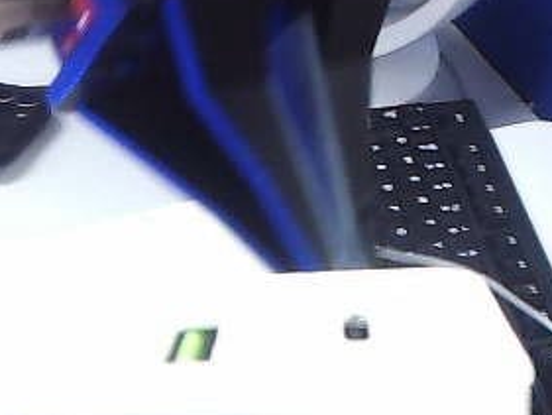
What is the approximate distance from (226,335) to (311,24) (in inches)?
5.63

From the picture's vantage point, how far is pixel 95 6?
18.5 centimetres

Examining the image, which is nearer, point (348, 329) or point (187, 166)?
point (348, 329)

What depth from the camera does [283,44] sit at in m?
0.221

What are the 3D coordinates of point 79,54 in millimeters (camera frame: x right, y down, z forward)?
(-41, -33, 196)

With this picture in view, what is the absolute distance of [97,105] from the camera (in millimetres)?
216

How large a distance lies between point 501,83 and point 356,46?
23.18 inches

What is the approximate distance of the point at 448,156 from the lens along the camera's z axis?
585 mm

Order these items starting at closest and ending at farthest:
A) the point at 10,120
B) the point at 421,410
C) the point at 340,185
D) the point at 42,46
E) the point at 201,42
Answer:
the point at 421,410, the point at 201,42, the point at 340,185, the point at 10,120, the point at 42,46

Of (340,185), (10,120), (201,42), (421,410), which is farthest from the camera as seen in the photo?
(10,120)

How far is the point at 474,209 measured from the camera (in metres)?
0.553

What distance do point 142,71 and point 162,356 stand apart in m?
0.138

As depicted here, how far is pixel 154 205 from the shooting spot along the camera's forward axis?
659mm

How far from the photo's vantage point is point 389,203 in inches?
21.96

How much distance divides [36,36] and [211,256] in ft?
1.198

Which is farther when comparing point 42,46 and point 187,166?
point 42,46

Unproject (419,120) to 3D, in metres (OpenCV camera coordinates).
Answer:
(0.099, -0.060, 0.611)

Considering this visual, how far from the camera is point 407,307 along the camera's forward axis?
84 millimetres

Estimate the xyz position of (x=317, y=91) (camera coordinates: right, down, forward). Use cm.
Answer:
(1.0, -2.8, 21.1)

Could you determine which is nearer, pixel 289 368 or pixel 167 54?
pixel 289 368

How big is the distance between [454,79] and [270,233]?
0.581m

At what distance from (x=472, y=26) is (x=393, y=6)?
140mm

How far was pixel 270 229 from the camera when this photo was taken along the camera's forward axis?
0.209 meters
